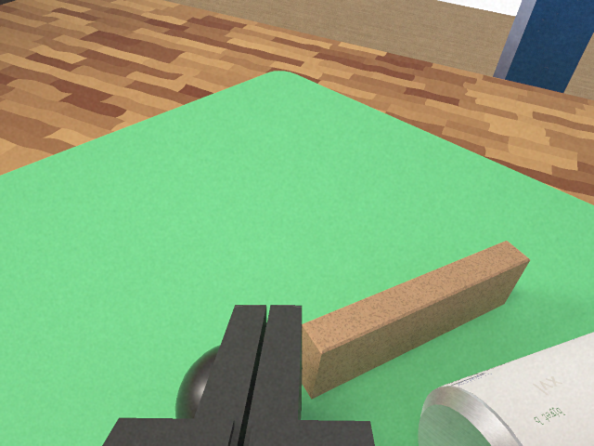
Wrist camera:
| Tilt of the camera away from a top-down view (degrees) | 49 |
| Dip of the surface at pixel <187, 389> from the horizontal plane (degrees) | 52 |
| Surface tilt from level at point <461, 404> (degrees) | 56 |
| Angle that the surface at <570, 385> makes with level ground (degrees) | 15 |
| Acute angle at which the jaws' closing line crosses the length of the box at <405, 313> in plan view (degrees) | 31 |
